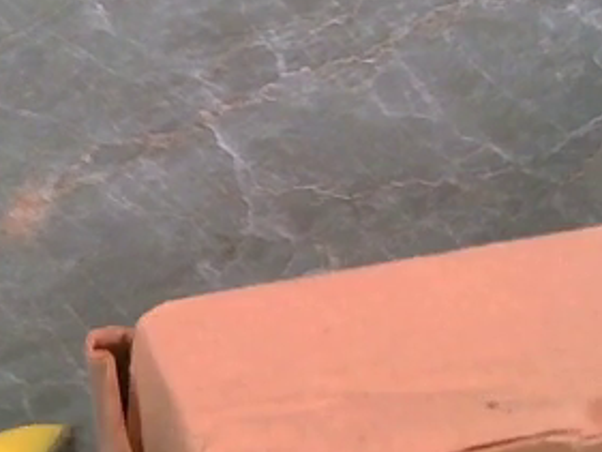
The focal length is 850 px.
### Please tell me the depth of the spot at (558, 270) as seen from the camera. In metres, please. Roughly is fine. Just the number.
0.11

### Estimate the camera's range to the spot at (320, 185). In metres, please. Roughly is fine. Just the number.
0.25

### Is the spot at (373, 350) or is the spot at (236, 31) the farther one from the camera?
spot at (236, 31)

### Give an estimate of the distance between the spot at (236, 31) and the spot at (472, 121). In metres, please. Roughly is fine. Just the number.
0.08

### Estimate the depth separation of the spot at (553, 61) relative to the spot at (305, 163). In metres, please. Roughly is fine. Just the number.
0.04

